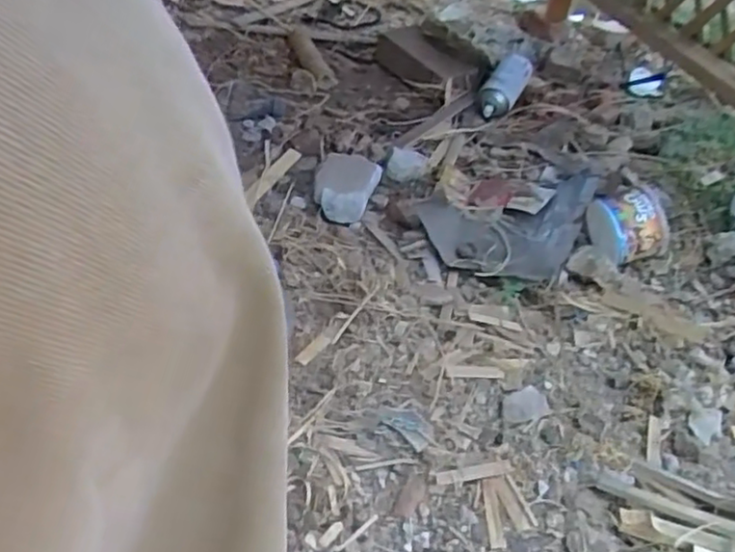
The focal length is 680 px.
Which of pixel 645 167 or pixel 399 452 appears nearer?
pixel 399 452

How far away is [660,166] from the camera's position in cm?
113.0

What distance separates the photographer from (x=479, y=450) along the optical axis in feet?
2.195

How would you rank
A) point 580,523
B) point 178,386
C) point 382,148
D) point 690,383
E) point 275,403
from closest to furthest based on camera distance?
1. point 178,386
2. point 275,403
3. point 580,523
4. point 690,383
5. point 382,148

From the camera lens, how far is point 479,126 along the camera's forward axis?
117.6cm

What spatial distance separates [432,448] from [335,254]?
0.944 feet

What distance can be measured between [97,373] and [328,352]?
2.222 feet

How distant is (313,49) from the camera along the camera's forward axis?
1.297m

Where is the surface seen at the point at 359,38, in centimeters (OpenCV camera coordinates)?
(-1.6, -49.7, 141.2)

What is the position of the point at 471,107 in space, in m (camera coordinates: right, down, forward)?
(0.185, -0.300, 1.204)

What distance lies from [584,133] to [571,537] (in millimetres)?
822

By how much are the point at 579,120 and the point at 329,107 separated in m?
0.473

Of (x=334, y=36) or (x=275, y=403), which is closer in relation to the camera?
(x=275, y=403)

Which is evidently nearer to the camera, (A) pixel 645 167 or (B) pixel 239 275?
(B) pixel 239 275

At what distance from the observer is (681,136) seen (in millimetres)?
1216

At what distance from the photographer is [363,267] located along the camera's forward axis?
2.759ft

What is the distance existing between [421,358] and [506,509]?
0.600 ft

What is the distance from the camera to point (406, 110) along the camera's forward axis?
1.188 metres

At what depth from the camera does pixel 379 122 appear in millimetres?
1145

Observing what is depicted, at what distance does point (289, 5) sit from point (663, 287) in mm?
1077

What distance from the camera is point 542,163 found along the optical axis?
1.097 meters

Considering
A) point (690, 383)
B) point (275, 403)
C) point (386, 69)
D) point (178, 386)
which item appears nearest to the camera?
point (178, 386)

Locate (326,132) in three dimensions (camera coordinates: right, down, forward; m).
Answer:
(-0.069, -0.239, 1.126)
